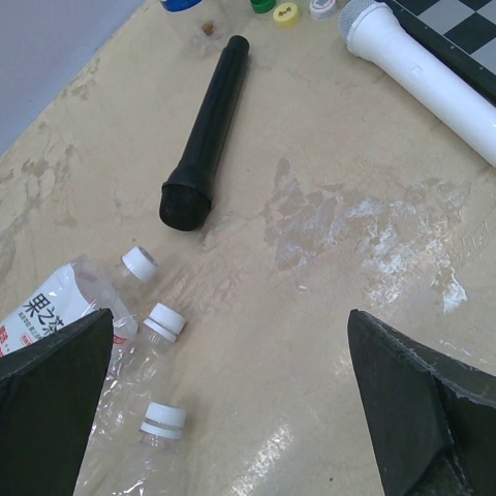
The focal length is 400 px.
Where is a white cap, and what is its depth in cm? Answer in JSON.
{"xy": [137, 260], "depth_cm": 34.2}
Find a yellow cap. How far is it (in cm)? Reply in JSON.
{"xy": [287, 18], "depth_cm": 45.2}
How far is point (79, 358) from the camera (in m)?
0.116
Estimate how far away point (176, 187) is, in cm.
36.4
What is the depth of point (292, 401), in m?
0.309
